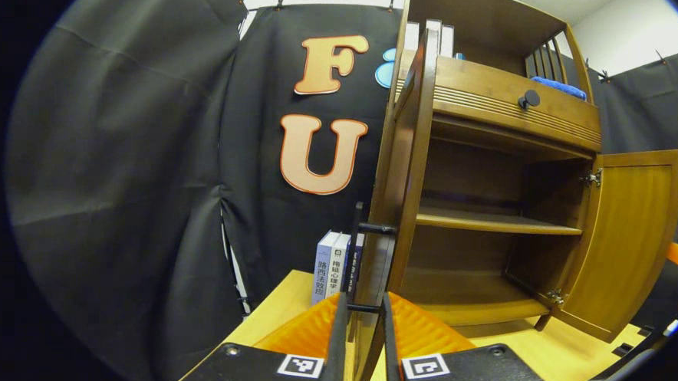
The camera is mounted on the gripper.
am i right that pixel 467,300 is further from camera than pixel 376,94 no
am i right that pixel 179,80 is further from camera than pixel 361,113 no
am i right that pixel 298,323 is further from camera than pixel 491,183 no
